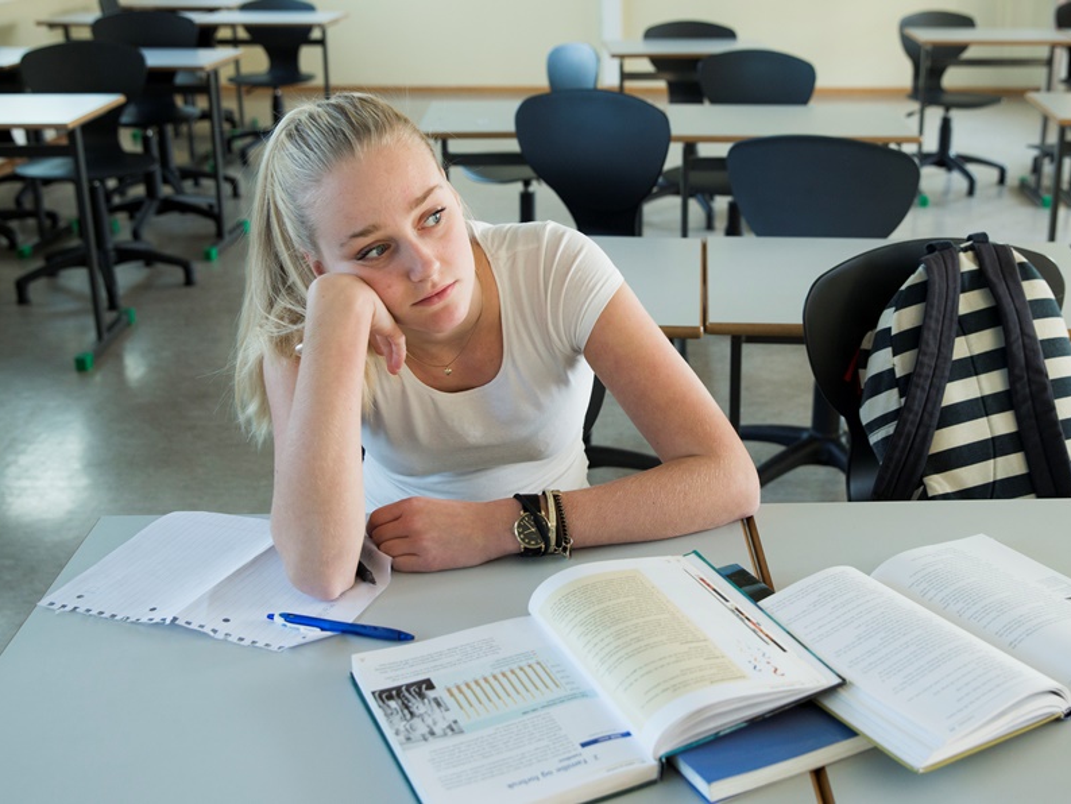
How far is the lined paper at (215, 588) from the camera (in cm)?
127.9
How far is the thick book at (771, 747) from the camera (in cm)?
98.6
